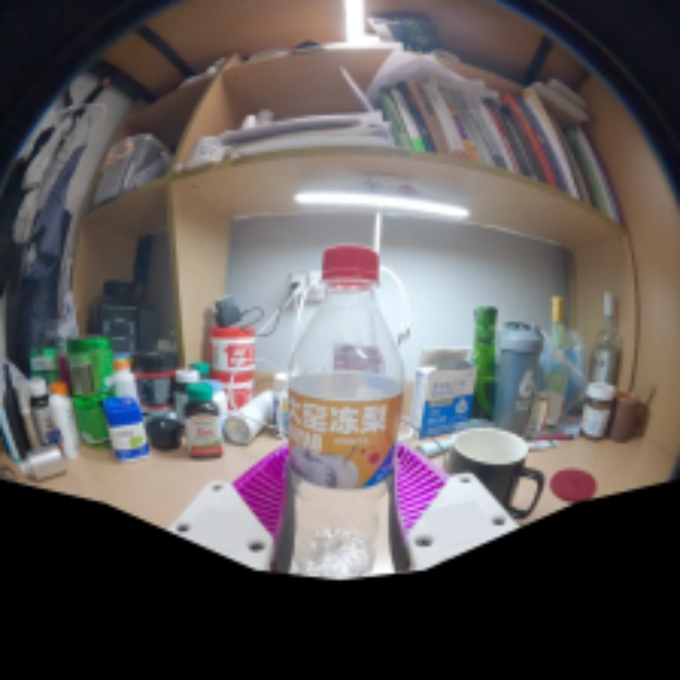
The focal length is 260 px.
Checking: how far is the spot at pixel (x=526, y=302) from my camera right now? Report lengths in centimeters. About 67.0 centimeters
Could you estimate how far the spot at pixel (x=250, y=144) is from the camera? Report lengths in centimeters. About 27.2 centimeters
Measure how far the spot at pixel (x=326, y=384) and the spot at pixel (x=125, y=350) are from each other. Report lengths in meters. About 0.584 meters
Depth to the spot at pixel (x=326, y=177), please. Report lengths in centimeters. About 40.0 centimeters
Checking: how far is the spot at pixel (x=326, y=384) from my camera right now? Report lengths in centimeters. About 10.2 centimeters
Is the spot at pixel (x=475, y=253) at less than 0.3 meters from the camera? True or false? False
